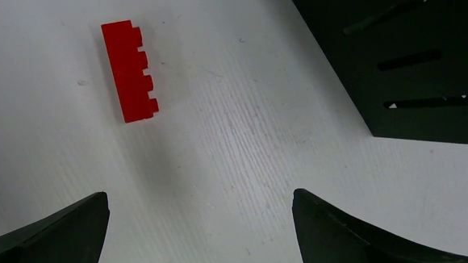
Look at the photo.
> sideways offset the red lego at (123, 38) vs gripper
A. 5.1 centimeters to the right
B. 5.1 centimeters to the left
B.
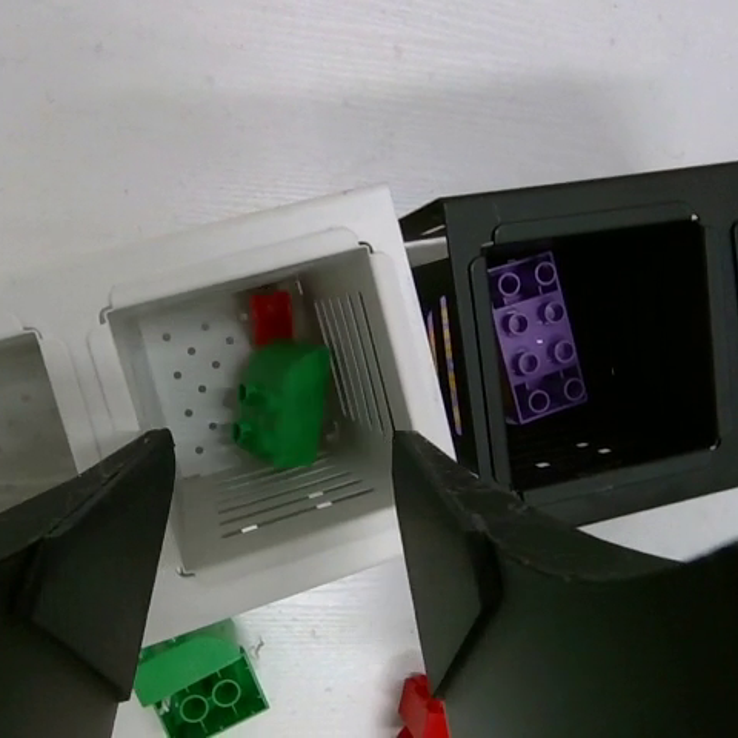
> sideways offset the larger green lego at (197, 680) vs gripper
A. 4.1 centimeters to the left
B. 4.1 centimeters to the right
A.
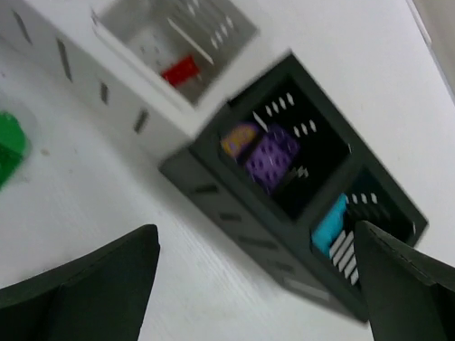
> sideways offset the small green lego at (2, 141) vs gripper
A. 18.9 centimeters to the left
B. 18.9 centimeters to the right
A.
